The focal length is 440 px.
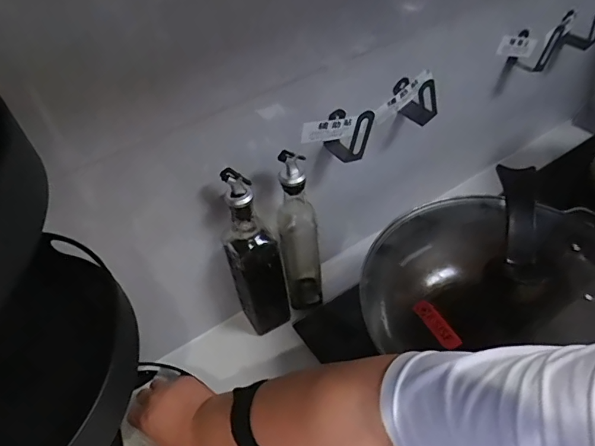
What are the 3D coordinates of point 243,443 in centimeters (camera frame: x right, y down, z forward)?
(-5.2, 21.2, 42.4)

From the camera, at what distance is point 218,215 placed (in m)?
0.576

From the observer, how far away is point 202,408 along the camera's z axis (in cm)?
48.4

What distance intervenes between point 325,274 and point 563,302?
378 millimetres

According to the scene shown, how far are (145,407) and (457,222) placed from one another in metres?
0.461

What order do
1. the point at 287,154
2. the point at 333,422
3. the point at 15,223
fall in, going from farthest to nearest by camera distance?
the point at 287,154 > the point at 333,422 > the point at 15,223

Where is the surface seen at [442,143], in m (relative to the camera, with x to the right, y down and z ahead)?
(0.351, -0.192, 1.069)

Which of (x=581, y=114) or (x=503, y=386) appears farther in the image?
(x=581, y=114)

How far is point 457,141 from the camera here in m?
1.052

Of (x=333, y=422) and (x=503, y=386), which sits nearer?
(x=503, y=386)

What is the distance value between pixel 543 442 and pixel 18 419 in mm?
340

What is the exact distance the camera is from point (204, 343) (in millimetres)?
680

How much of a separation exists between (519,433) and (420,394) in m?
0.067

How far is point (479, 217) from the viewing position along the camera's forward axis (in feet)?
2.001

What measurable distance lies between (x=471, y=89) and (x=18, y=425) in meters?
0.842

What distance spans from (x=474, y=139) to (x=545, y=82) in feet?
0.882

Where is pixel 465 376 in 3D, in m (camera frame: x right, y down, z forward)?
(0.108, 0.099, 0.284)

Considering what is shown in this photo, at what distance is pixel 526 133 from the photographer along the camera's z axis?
1001 millimetres

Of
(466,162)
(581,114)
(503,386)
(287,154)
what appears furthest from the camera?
(466,162)

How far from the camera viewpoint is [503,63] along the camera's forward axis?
0.716 meters

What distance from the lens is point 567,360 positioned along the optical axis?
24.6 cm

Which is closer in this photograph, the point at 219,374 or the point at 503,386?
the point at 503,386

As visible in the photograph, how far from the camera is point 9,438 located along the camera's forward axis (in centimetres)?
31.0
